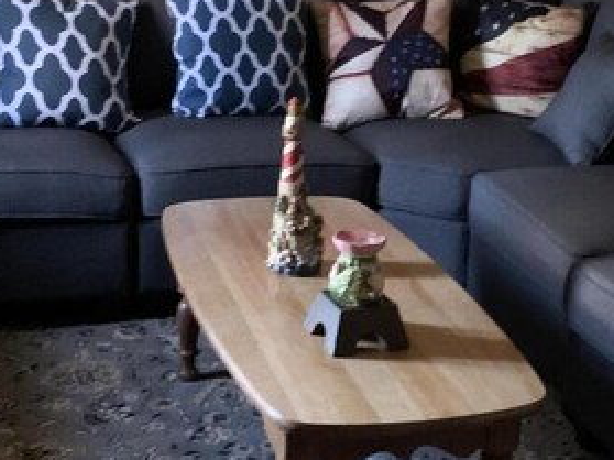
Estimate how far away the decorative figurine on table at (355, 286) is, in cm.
273.6
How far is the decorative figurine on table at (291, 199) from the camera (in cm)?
307.2
